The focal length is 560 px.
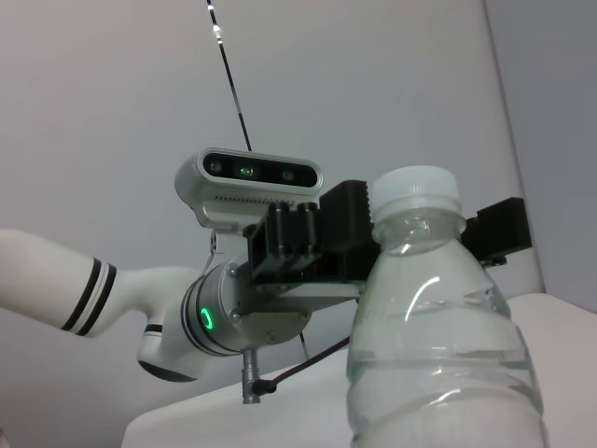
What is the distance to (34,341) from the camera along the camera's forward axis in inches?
28.94

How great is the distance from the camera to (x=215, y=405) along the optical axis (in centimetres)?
71.2

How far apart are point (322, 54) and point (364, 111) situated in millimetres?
92

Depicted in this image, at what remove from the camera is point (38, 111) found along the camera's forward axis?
0.708 metres

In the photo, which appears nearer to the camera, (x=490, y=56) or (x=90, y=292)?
(x=90, y=292)

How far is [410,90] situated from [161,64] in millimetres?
326

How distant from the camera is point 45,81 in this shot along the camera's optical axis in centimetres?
70.4

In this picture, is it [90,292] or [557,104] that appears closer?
[90,292]

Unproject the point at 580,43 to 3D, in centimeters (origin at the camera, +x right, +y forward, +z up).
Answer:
(28.7, 59.4, 19.0)

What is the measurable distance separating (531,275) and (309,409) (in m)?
0.387

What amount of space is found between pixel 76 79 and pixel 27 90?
0.197 feet

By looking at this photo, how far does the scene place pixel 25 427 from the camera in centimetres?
74.8

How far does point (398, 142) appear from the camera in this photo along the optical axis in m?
0.770

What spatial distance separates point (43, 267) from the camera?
0.412 metres

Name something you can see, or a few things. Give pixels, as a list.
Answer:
- bottle [438,345]

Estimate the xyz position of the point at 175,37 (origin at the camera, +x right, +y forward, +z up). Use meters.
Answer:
(-0.163, 0.719, 0.238)

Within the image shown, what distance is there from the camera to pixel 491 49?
759mm
